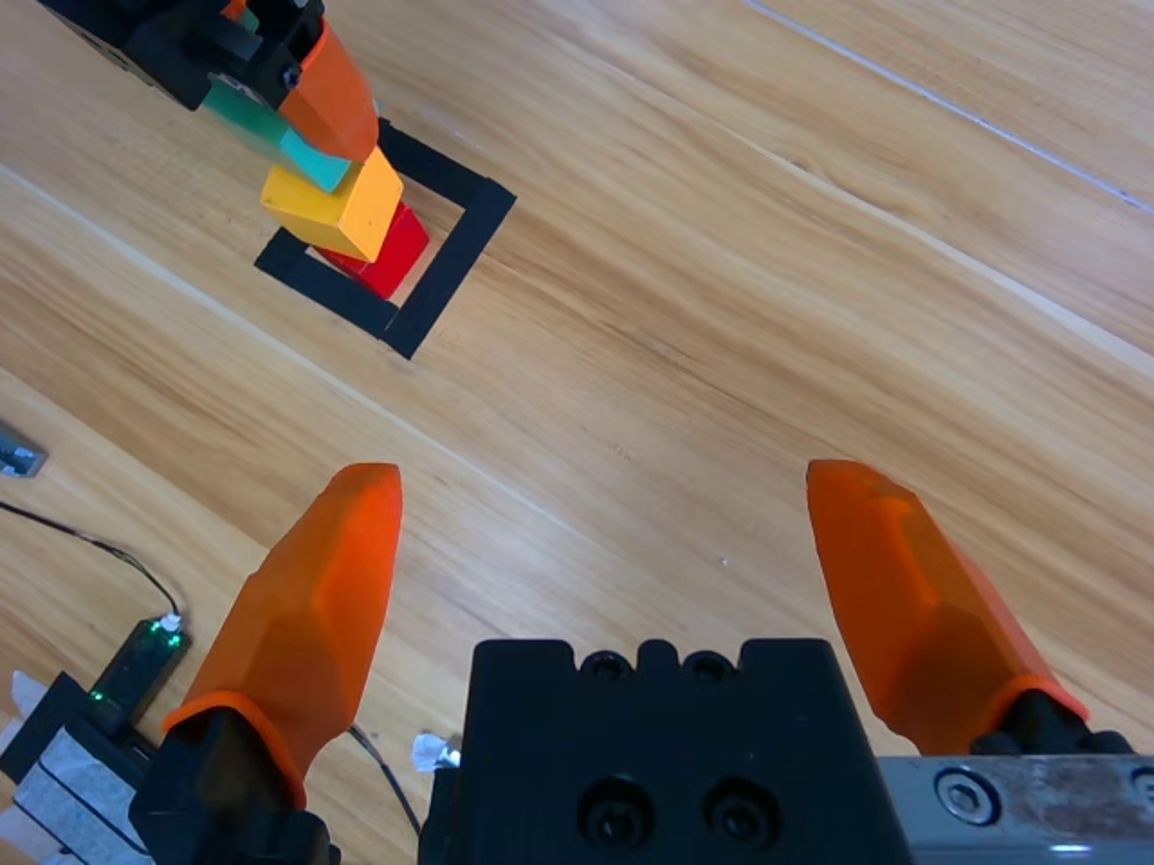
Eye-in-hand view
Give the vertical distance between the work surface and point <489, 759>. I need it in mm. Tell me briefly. Point <489, 759> is 275 millimeters above the work surface.
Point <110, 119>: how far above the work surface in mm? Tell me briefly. Point <110, 119> is 0 millimeters above the work surface.
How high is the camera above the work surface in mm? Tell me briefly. The camera is 348 millimeters above the work surface.
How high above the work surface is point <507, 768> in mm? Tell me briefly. Relative to the work surface, the height of point <507, 768> is 276 millimeters.
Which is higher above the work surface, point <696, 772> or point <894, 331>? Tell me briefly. Of point <696, 772> and point <894, 331>, point <696, 772> is higher.
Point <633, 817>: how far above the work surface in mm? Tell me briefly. Measured up from the work surface, point <633, 817> is at 277 millimeters.
